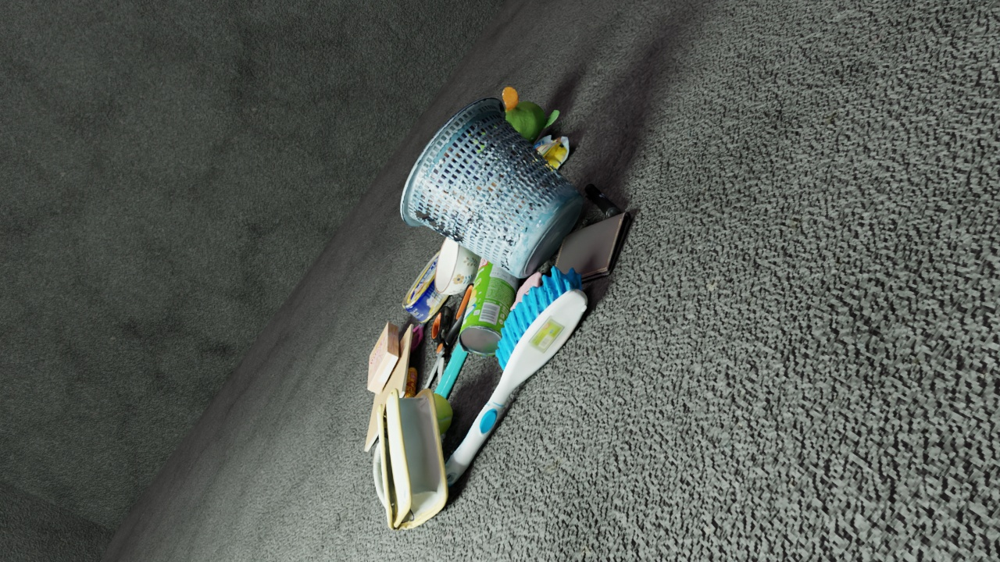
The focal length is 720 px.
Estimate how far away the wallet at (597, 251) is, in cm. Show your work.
Edges: (555, 266), (629, 214)
Real size ≈ 12.2 cm
Size in the image = √((629 - 555)² + (266 - 214)²) = 90 px
Distance = focal length × real size / size in the image = 720 × 12.2 / 90 = 97.6 cm
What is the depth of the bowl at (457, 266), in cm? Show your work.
Edges: (462, 246), (444, 295)
Real size ≈ 9.4 cm
Size in the image = √((462 - 444)² + (295 - 246)²) = 52 px
Distance = focal length × real size / size in the image = 720 × 9.4 / 52 = 130.2 cm
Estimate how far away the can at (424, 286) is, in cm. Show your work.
Edges: (440, 253), (402, 302)
Real size ≈ 11.9 cm
Size in the image = √((440 - 402)² + (302 - 253)²) = 62 px
Distance = focal length × real size / size in the image = 720 × 11.9 / 62 = 138.2 cm
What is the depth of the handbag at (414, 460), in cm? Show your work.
Edges: (394, 390), (414, 527)
Real size ≈ 18.5 cm
Size in the image = √((414 - 394)² + (527 - 390)²) = 138 px
Distance = focal length × real size / size in the image = 720 × 18.5 / 138 = 96.5 cm
